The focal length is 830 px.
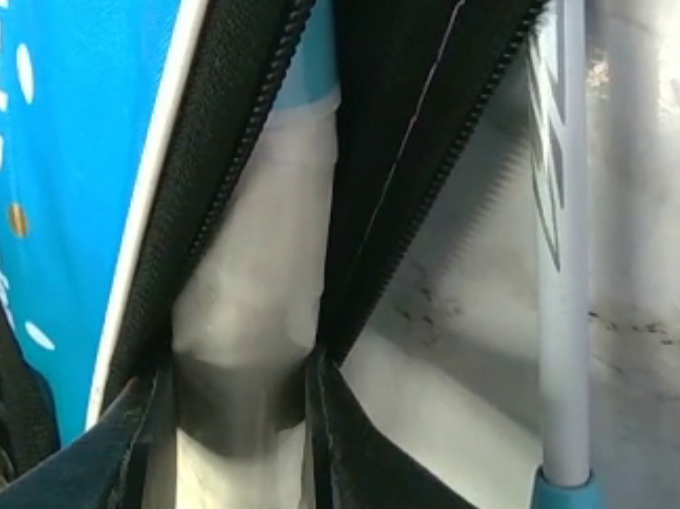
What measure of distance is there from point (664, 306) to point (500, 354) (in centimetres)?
3.2

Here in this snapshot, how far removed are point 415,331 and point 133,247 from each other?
5.8 centimetres

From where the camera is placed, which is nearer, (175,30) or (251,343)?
(175,30)

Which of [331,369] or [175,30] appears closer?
[175,30]

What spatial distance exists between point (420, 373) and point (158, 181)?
0.228 feet

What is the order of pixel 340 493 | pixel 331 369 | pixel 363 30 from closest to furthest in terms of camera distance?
pixel 340 493
pixel 363 30
pixel 331 369

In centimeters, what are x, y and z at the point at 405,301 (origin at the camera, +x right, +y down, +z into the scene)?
(1.2, 0.9, 15.5)

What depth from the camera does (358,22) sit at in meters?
0.12

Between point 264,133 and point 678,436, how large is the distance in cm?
7.5

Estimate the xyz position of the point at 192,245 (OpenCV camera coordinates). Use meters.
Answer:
(-0.022, -0.001, 0.119)

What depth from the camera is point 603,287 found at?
0.12m

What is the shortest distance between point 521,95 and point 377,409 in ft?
0.25

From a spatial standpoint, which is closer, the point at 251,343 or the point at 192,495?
the point at 251,343

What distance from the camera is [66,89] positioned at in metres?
0.14

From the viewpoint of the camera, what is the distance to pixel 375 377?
6.66 inches

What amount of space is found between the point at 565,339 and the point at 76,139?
0.09m

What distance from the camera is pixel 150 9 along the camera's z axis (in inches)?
4.54

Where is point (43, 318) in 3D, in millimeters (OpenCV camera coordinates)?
(-73, 16, 199)

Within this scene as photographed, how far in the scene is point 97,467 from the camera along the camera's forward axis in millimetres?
93

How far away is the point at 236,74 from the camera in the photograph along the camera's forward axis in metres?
0.10

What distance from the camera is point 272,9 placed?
0.319 ft

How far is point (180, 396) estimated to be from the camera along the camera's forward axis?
0.14 meters

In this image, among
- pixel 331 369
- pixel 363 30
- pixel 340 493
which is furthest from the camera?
pixel 331 369
